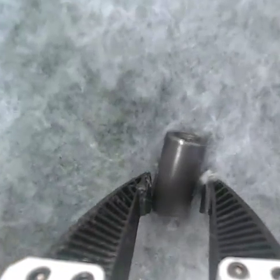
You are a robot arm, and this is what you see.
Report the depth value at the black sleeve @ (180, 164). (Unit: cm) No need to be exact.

12cm.

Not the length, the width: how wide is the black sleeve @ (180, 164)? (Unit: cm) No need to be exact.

2cm.

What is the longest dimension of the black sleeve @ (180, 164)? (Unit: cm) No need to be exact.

4cm.

